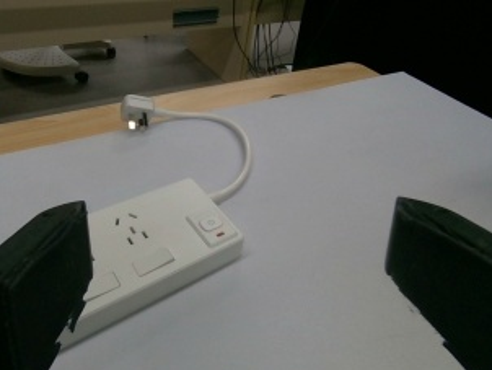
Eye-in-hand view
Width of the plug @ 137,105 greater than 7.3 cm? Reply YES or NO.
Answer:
NO
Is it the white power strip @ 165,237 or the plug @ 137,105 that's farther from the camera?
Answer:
plug
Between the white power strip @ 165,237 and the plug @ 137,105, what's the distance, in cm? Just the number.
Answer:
19.3
